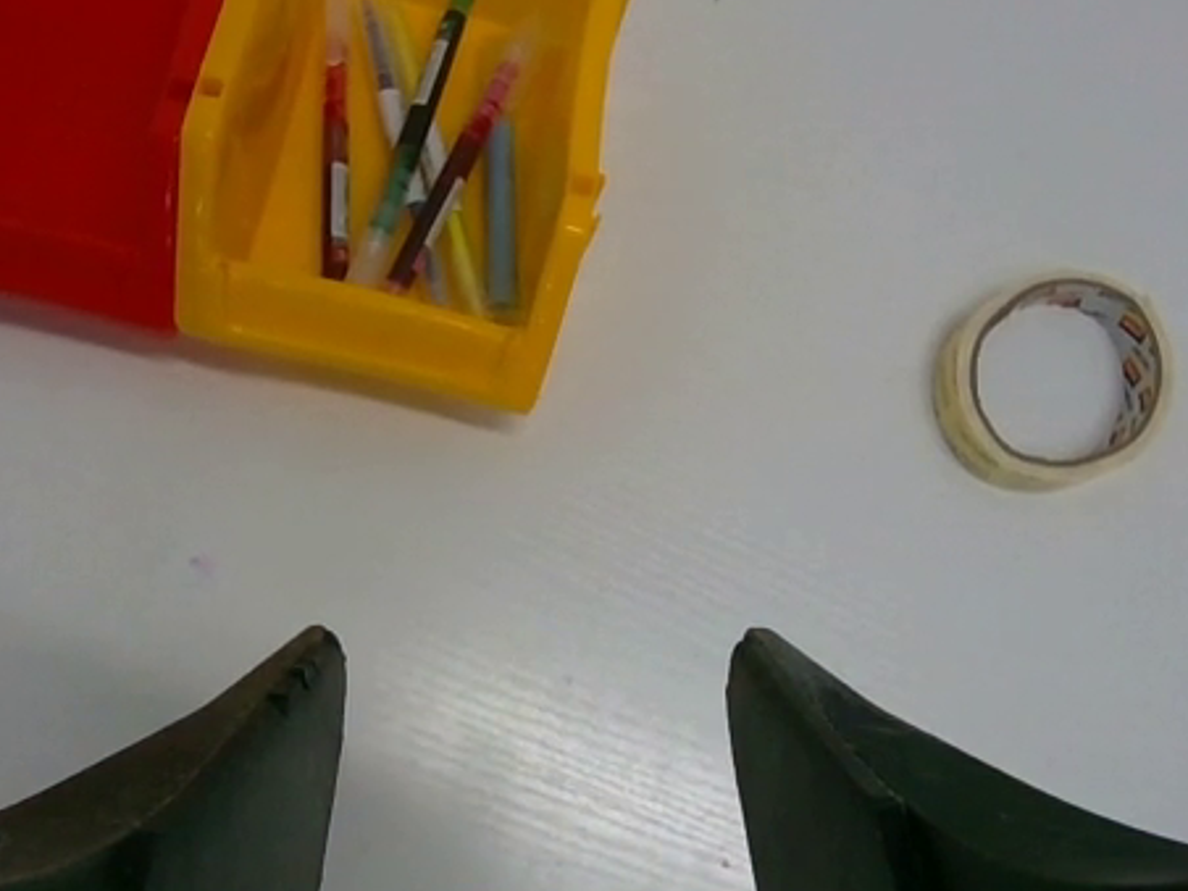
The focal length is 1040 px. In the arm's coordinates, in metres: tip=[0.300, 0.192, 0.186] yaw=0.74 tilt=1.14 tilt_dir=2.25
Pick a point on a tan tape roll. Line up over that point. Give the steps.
Tan tape roll: at (1105, 300)
Where the gripper would land: (459, 741)
Error right in the picture ~ 0.256 m
Error up in the picture ~ 0.172 m
Picture right, in the arm's axes = (cos(yaw), sin(yaw)) = (cos(0.74), sin(0.74)) = (0.738, 0.674)
Picture up, in the arm's axes = (-sin(yaw), cos(yaw)) = (-0.674, 0.738)
Move = error right * picture right + error up * picture up = 0.256 * (0.738, 0.674) + 0.172 * (-0.674, 0.738) = (0.073, 0.299) m
Goal = tip + move = (0.300, 0.192) + (0.073, 0.299) = (0.373, 0.491) m
Distance to move = sqrt(0.073**2 + 0.299**2) = 0.308 m
Lined up to begin with (within 0.02 m)? 0.308 >= 0.02, so no
